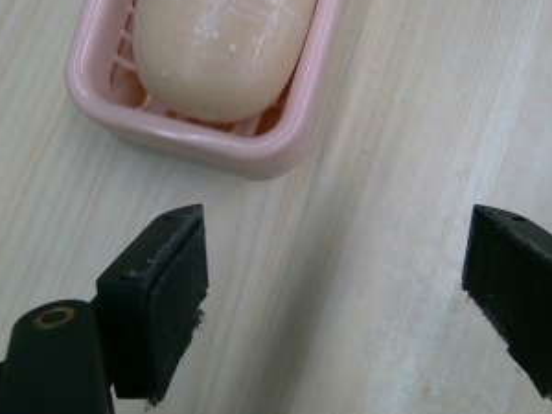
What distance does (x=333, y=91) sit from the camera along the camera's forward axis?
6.52 inches

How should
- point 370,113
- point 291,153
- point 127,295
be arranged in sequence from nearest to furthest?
1. point 127,295
2. point 291,153
3. point 370,113

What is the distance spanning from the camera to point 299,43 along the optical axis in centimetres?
13.3

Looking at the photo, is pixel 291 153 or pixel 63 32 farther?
pixel 63 32

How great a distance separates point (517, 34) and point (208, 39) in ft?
0.431

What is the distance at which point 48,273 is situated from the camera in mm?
167

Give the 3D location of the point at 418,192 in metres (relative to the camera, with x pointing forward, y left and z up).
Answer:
(0.160, -0.059, 0.006)

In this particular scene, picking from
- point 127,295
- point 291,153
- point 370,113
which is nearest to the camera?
point 127,295

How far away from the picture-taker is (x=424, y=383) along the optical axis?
0.154 meters

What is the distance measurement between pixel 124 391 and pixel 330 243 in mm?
103

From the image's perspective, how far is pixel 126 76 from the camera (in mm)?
155

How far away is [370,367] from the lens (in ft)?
0.511

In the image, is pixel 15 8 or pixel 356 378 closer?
pixel 356 378

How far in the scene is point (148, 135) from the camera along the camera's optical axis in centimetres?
13.8

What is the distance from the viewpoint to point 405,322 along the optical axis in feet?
0.513

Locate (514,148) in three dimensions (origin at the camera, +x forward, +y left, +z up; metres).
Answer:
(0.159, -0.099, 0.025)

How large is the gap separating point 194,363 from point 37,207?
9.0cm

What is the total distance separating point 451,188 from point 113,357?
13.8 centimetres

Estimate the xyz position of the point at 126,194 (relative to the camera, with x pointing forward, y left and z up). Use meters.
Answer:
(0.167, 0.061, 0.005)

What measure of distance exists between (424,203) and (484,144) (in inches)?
1.41

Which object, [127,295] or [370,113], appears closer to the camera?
[127,295]

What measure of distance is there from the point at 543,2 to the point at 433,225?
108 mm

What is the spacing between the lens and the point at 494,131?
16.0 centimetres
